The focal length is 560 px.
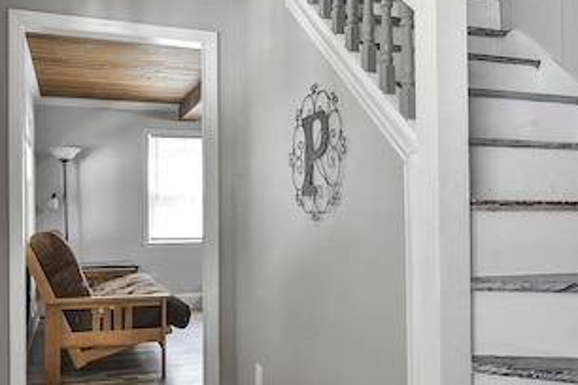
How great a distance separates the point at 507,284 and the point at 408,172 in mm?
389

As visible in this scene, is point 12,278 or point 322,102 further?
point 12,278

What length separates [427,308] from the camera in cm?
147

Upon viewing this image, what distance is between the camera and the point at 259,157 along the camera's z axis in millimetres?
2885

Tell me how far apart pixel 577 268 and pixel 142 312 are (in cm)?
305

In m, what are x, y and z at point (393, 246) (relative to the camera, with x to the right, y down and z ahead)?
(0.31, 0.16, 1.66)

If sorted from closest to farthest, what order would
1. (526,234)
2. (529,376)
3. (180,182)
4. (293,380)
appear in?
1. (529,376)
2. (526,234)
3. (293,380)
4. (180,182)

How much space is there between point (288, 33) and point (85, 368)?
9.79 ft

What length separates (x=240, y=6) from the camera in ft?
10.7

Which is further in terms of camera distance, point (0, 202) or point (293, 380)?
point (0, 202)

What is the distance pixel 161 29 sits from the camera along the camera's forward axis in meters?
3.27

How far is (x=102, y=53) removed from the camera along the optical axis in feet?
16.1

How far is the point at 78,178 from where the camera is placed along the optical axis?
22.0 feet

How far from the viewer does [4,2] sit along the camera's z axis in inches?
117

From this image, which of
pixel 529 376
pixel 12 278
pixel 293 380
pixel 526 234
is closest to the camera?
pixel 529 376

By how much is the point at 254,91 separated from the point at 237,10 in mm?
632

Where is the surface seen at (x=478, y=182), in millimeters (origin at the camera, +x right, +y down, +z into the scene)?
(561, -26, 1707)

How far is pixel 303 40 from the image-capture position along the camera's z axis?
2.37 m

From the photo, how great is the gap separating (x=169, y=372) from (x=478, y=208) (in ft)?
10.3

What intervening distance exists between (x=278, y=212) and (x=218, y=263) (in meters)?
0.82

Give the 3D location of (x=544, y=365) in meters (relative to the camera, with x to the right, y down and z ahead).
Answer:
(0.63, 0.43, 1.39)

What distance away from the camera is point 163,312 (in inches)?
157
